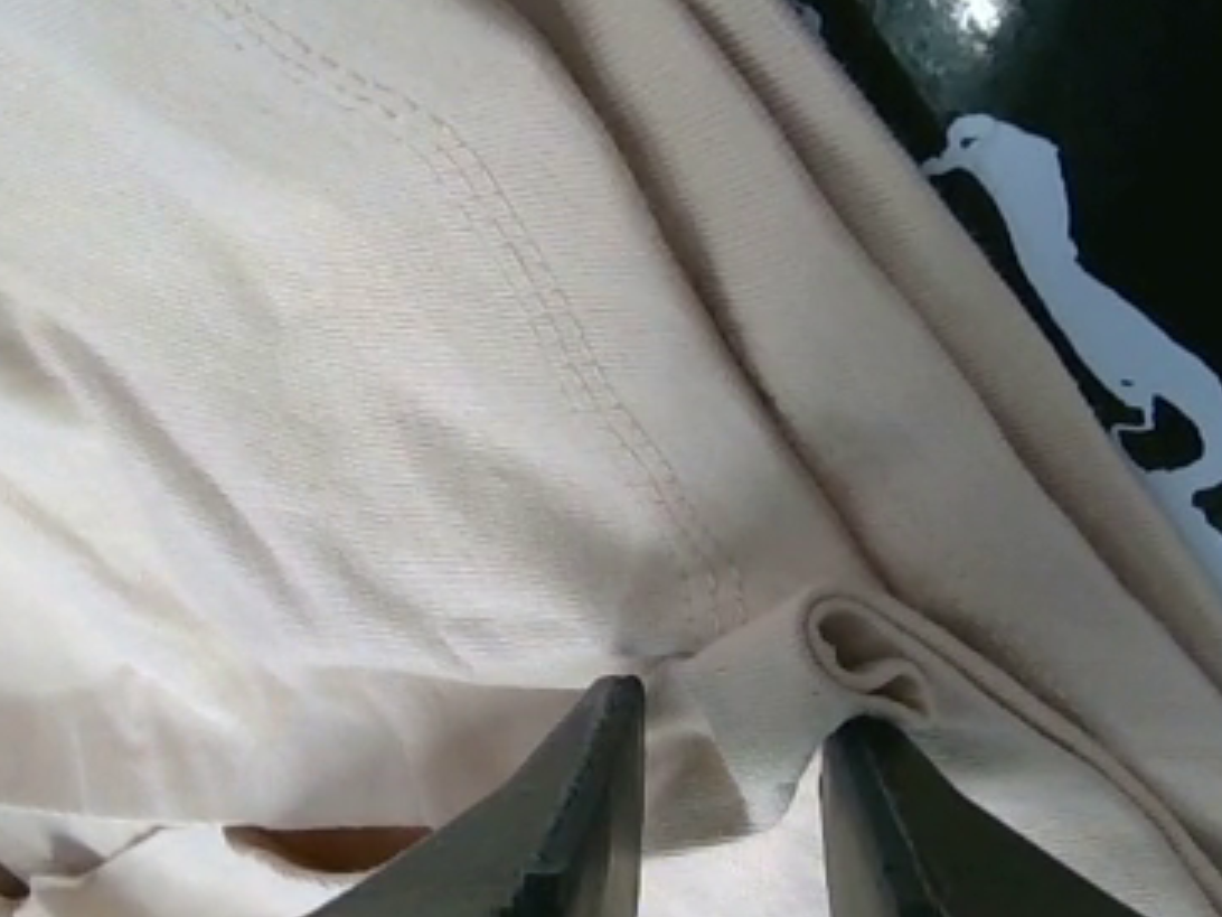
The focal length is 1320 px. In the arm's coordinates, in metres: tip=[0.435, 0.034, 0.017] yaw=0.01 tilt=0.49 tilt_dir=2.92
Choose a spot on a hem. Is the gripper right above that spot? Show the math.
Hem: at (797, 696)
Spot straight below the gripper: (726, 713)
Gap right in the image ~ 0.011 m
Gap up in the image ~ 0.016 m
Image right, in the arm's axes = (cos(yaw), sin(yaw)) = (cos(0.01), sin(0.01)) = (1.000, 0.010)
Image up, in the arm's axes = (-sin(yaw), cos(yaw)) = (-0.010, 1.000)
Move = gap right * image right + gap up * image up = 0.011 * (1.000, 0.010) + 0.016 * (-0.010, 1.000) = (0.011, 0.016) m
Goal = tip + move = (0.435, 0.034) + (0.011, 0.016) = (0.446, 0.050) m
Distance to move = sqrt(0.011**2 + 0.016**2) = 0.019 m
Lined up (within 0.02 m)? 0.019 < 0.02, so yes
